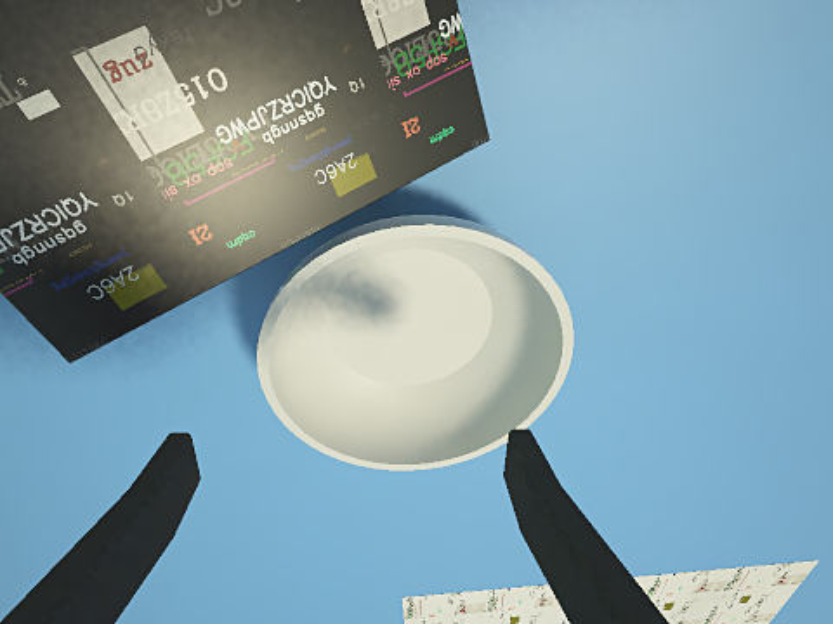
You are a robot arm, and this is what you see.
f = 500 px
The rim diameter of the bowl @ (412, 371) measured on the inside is 10.7 centimetres.
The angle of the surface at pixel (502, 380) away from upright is 42°.
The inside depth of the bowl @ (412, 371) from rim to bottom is 2.9 centimetres.
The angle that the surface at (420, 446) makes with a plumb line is 13°.
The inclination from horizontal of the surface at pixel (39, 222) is 21°.
